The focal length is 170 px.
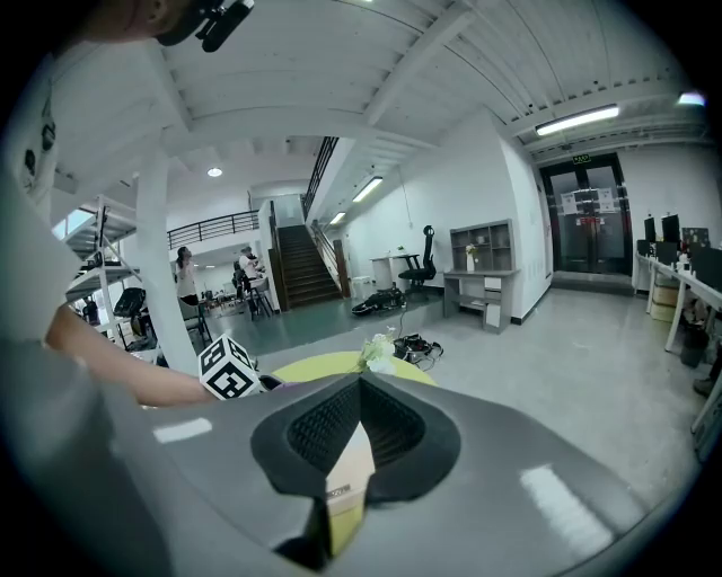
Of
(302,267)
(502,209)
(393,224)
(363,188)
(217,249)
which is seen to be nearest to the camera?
(502,209)

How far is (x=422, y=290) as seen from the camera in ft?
9.496

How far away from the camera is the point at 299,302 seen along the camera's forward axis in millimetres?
3458

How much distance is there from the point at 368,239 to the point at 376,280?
59.27 inches

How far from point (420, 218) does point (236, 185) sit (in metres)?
6.801

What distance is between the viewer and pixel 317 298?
360.5cm

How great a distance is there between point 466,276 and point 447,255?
2.410 feet

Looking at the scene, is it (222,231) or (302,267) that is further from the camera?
(222,231)

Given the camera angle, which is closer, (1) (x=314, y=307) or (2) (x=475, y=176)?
(2) (x=475, y=176)

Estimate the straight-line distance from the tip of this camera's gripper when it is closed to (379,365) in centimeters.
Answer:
35.3

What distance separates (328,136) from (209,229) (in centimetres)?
560.8

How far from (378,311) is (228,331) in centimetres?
252.9

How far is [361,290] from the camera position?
332.2 cm

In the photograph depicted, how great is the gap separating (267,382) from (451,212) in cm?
282.1

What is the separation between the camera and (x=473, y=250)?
193.2 cm

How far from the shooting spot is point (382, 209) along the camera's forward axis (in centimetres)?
378.6

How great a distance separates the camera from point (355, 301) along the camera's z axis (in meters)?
3.147

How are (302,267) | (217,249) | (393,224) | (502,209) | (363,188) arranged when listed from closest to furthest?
(502,209) < (363,188) < (393,224) < (302,267) < (217,249)

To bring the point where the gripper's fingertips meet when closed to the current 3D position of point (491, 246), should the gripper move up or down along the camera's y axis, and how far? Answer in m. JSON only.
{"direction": "up", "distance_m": 0.577}

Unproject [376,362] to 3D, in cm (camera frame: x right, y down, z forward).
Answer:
(3.9, 19.7, 43.1)

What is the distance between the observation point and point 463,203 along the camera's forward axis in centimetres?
204.7

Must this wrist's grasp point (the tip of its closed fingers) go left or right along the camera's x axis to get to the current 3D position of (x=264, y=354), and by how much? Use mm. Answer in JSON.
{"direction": "left", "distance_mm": 993}

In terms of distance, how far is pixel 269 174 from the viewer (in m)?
5.472

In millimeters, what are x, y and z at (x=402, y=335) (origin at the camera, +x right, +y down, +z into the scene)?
(526, 611, 2143)

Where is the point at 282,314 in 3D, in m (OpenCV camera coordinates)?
(-1.468, 0.497, 2.991)

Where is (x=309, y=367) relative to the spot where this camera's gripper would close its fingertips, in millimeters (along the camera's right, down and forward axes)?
(-179, 233, 460)

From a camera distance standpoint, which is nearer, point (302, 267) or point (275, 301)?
point (275, 301)
